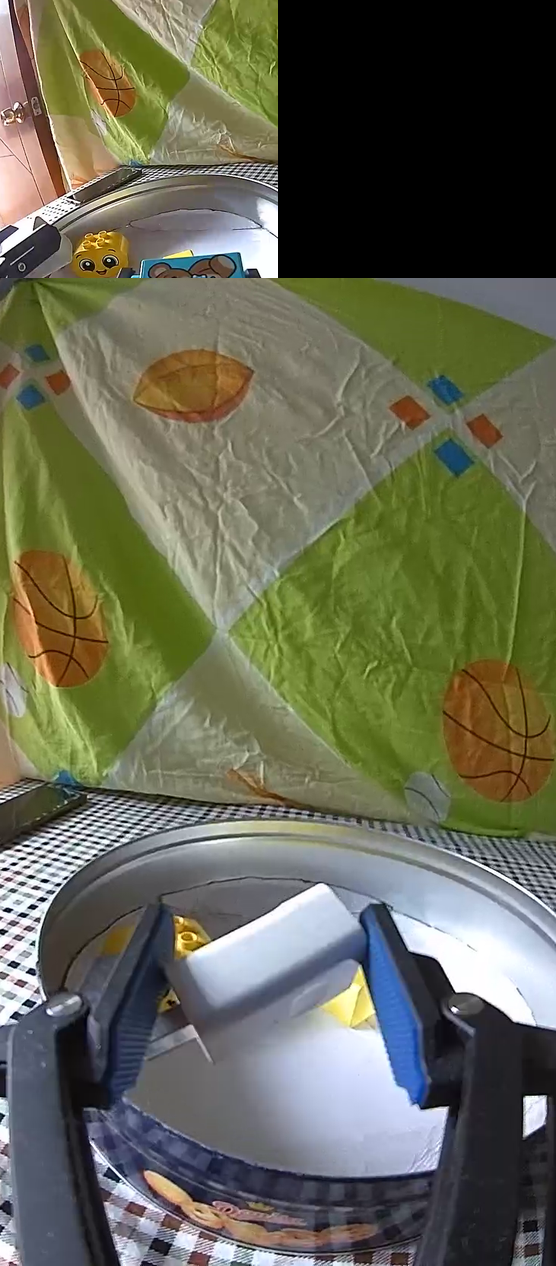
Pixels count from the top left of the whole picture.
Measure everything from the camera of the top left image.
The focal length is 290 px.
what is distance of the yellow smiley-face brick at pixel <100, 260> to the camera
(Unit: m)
About 0.282 m.
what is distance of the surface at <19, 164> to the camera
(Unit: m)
About 0.961 m.
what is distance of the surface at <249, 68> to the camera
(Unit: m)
About 0.443 m.
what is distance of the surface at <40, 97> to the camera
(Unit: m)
About 0.826 m.
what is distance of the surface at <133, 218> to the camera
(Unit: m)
About 0.375 m.
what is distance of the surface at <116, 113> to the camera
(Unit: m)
About 0.639 m.
